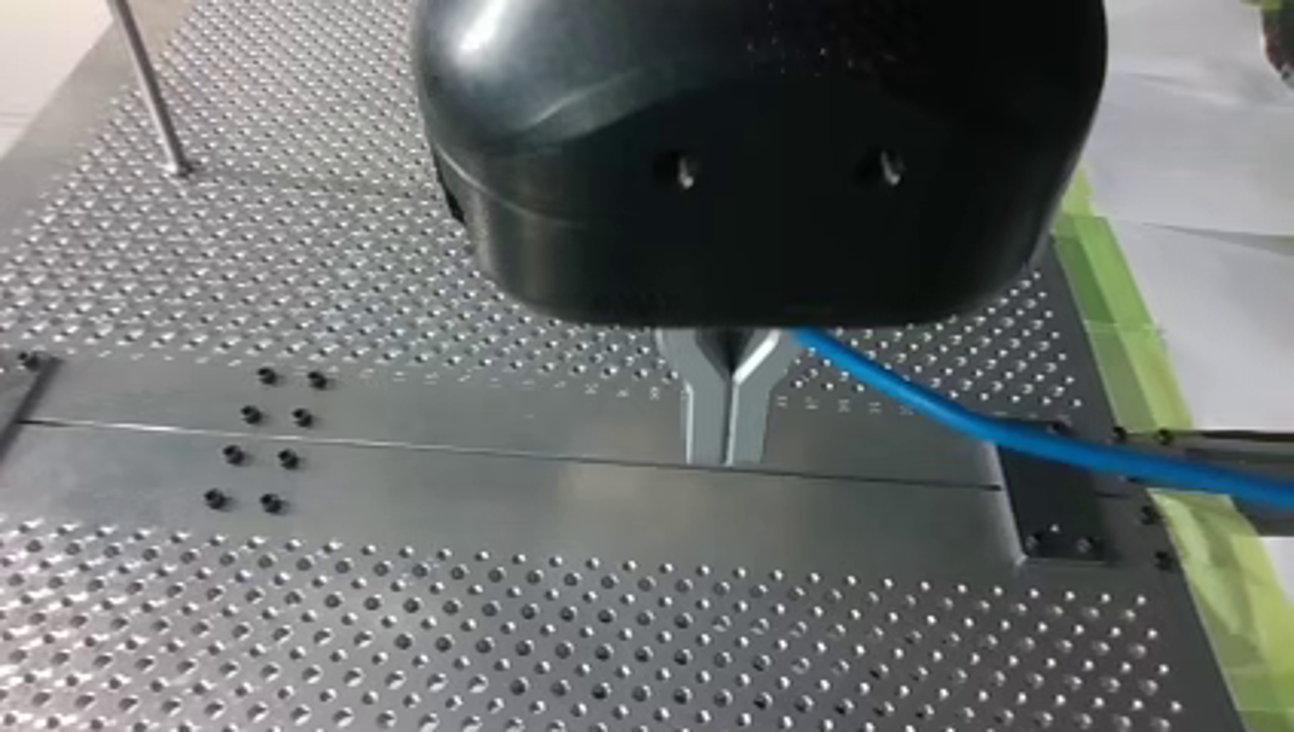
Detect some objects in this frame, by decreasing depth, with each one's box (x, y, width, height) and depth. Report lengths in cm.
white paper sheet: [1114, 223, 180, 207], 66.7 cm
silver metal rod: [107, 0, 82, 177], 63.3 cm
black metal bracket: [998, 448, 116, 116], 53.9 cm
green tape: [1053, 174, 241, 558], 50.3 cm

